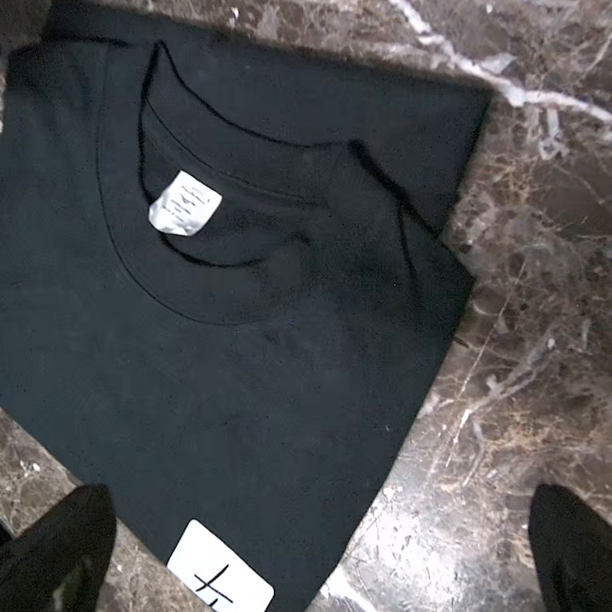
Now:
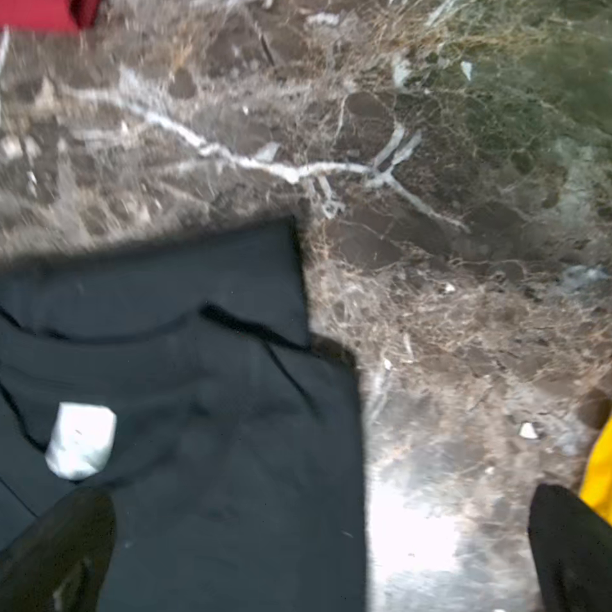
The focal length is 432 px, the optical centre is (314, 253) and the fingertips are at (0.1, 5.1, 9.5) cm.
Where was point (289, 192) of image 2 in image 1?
[505, 114]
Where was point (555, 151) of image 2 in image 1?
out of view
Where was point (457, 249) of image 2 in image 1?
out of view
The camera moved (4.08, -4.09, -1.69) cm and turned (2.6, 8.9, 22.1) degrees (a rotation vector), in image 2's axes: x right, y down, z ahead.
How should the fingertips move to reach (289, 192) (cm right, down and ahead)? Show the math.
Match in image 1: (505, 114)
Lens distortion: small
Without the rotation = (505, 114) rotated by (-2.6, -8.9, -22.1) degrees = (371, 95)
Shift in y = 95 - 192 = -97 px
Pixels from centre = 95 - 253 = -158 px
Depth = (focal length · move down - pixels from centre · move ahead) / shift = (432 · (-4.09) - (-158) · (-1.69)) / (-97) = (-1766.88 - 267.02) / (-97) = -2033.9 / (-97) = 21.0 cm
Right of the camera ≈ -1.2 cm
Down from the camera ≈ -2.8 cm
From the fingertips = (right, down, depth) - fingertips = (-1.2, -2.8, 21.0) - (0.1, 5.1, 9.5) = (-1.3, -7.9, 11.5) cm
Between the fingers? no
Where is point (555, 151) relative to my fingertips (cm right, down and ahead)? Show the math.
Match in image 1: out of view, so can't triangulate
Depth ≈ 19.1 cm
Right of the camera ≈ 10.7 cm
Down from the camera ≈ -4.2 cm
From the fingertips = (right, down, depth) - fingertips = (10.7, -4.2, 19.1) - (0.1, 5.1, 9.5) = (10.6, -9.3, 9.6) cm
Between the fingers? no
